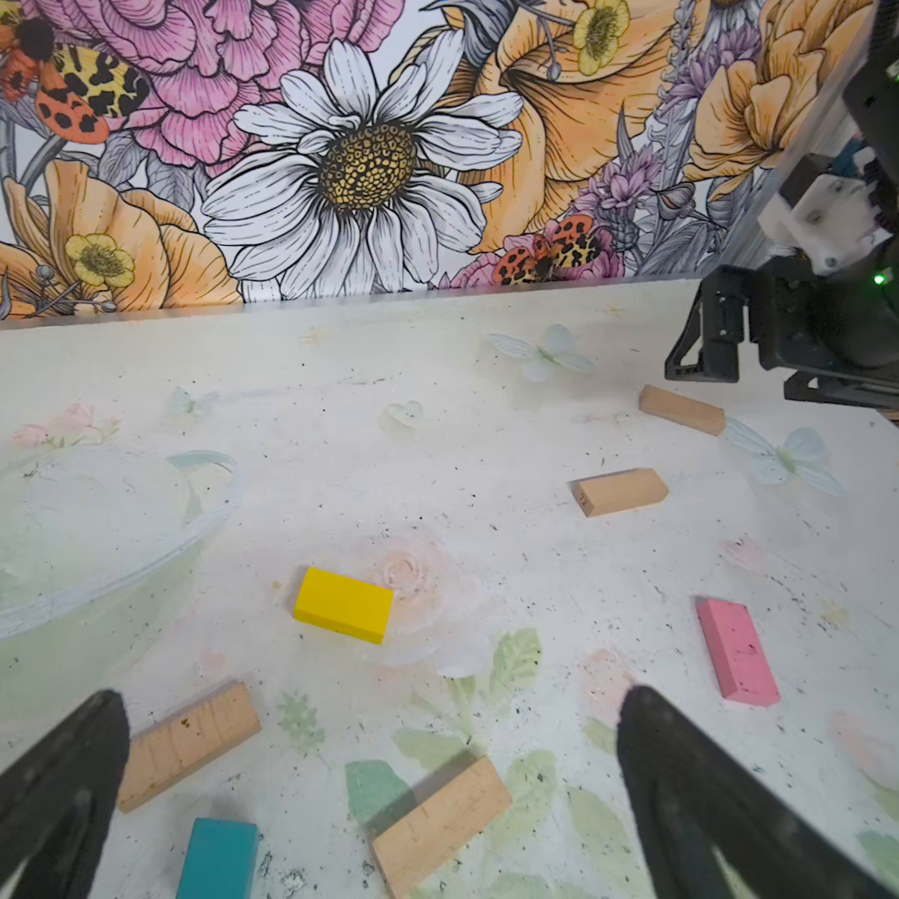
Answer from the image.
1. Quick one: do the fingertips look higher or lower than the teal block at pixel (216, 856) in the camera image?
Higher.
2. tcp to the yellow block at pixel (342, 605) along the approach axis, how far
18.7 cm.
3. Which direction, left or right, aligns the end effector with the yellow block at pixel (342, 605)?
Left.
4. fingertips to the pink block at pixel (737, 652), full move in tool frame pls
24.4 cm to the right, 18.5 cm down, 17.5 cm forward.
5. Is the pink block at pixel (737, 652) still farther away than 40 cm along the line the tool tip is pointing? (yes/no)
No.
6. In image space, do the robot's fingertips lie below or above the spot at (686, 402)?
Below.
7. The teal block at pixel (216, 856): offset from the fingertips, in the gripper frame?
7.1 cm to the left, 17.9 cm down, 6.6 cm forward.
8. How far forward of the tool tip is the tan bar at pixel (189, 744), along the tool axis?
11.4 cm.
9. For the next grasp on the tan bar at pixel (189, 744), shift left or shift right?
Left.
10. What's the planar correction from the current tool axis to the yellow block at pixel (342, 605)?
1.9 cm to the left, 15.5 cm down.
